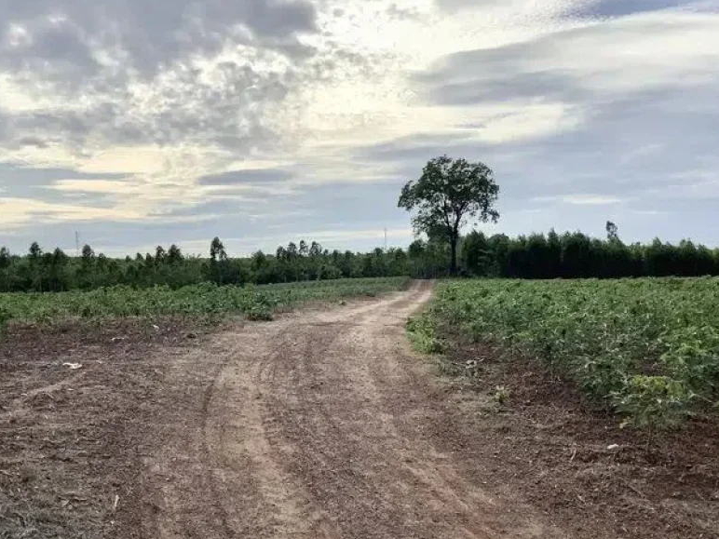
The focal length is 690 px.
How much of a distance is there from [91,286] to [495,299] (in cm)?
3074

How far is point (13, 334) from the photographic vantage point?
1355 cm

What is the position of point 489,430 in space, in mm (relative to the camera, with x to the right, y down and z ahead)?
(1430, 1782, 7649)

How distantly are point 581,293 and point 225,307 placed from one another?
426 inches

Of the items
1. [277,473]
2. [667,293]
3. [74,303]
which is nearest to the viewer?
[277,473]

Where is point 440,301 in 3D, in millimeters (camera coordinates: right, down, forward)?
(2907, 1154, 25010)

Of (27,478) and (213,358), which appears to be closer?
(27,478)

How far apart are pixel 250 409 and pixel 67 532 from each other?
12.1ft

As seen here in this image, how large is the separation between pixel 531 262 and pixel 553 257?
2.03m

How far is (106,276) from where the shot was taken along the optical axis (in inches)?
1696

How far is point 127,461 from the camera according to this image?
6.38 m

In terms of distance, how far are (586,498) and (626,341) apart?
3.90 m

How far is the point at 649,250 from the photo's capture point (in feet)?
199

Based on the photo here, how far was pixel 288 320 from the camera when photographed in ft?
59.5

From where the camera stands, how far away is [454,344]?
13536 millimetres

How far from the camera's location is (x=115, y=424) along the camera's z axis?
7437mm

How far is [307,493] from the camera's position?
19.1 ft

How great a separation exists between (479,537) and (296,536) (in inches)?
53.1

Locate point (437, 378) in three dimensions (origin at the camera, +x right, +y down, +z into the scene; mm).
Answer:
(1143, 1615, 10236)

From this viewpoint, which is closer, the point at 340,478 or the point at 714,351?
the point at 340,478

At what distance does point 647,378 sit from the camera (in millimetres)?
6695

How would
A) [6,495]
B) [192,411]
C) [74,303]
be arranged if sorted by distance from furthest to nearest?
1. [74,303]
2. [192,411]
3. [6,495]

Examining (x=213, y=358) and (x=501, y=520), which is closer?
(x=501, y=520)
